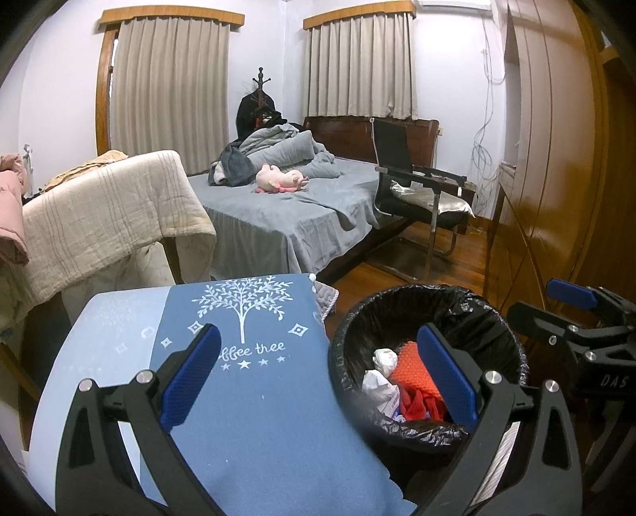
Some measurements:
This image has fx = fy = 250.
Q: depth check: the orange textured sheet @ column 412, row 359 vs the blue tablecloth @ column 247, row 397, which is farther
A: the orange textured sheet
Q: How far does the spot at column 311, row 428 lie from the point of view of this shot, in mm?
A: about 252 millimetres
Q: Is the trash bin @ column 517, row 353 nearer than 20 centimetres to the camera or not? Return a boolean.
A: false
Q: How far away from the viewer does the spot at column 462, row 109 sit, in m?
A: about 1.842 metres
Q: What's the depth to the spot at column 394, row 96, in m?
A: about 2.163 metres
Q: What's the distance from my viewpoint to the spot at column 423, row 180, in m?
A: about 1.116 metres
